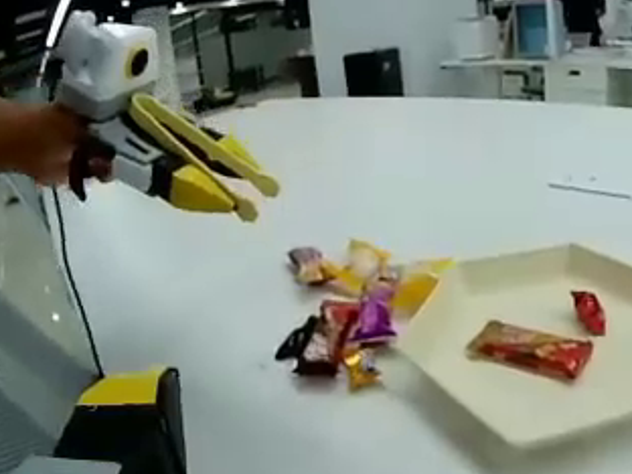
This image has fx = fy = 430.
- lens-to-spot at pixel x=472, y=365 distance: 11.2 in
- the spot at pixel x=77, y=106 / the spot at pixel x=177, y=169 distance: 4.2 in
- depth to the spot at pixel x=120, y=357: 15.2 in
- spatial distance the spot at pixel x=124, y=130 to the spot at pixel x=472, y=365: 12.3 in
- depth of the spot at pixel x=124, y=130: 12.1 in
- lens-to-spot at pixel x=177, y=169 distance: 11.8 in
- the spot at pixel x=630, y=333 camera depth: 9.9 in
